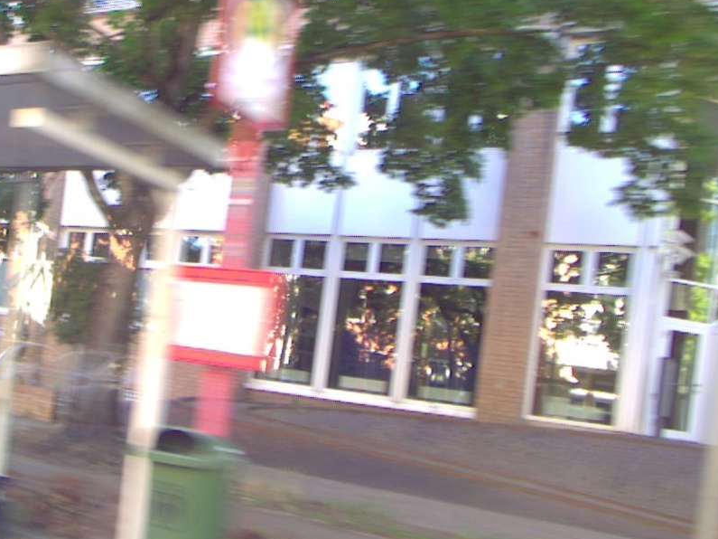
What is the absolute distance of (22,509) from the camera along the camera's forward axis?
593 centimetres

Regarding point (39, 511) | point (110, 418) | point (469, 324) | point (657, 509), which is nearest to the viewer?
point (39, 511)

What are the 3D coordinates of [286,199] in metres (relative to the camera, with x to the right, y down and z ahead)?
(-1.52, -1.37, 18.63)

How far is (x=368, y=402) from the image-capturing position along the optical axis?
17.2 meters

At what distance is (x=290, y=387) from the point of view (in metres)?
18.0

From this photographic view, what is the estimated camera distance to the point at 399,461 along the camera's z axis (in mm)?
12581

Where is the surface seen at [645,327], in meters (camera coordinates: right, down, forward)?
(4.66, 0.99, 16.05)

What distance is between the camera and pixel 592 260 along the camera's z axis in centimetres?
1647

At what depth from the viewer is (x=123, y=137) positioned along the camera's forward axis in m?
4.58

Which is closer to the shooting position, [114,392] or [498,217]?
[114,392]

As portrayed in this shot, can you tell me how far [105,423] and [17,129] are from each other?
5.42 meters

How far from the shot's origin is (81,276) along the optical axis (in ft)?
43.9

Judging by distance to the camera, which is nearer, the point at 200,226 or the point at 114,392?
the point at 114,392

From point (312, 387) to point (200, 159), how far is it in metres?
13.3

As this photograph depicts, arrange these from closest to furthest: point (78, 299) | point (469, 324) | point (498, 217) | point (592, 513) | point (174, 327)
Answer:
point (174, 327) < point (592, 513) < point (78, 299) < point (498, 217) < point (469, 324)

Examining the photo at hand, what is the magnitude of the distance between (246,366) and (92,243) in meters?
17.7

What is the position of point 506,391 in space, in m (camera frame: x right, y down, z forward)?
(2.49, 2.04, 16.08)

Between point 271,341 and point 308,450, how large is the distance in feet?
29.9

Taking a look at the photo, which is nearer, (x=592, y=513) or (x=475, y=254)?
(x=592, y=513)

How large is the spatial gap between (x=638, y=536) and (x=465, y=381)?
793cm

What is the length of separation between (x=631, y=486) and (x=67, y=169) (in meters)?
9.91

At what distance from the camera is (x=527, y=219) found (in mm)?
16448

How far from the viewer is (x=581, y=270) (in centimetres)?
1936
